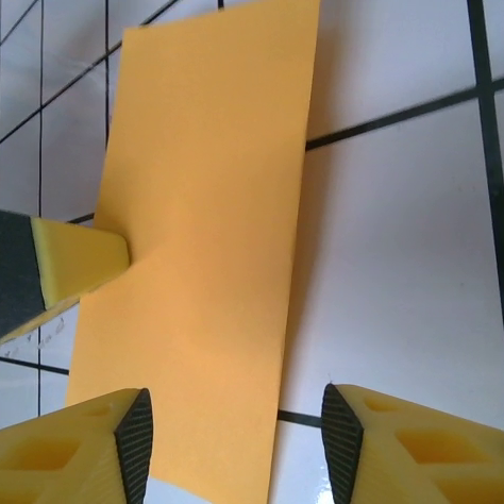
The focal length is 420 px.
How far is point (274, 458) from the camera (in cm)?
16.0
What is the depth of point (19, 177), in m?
0.354
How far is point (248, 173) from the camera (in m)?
0.164
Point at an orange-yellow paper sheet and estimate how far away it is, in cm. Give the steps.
Position in the image: (201, 184)
Opposite edges: (164, 480), (213, 14)
Span in the image = √((213 − 164)² + (480 − 14)²) = 469 px
True span ≈ 20.5 cm
Depth = focal length × true span / span in the image = 420 × 20.5 / 469 = 18.4 cm
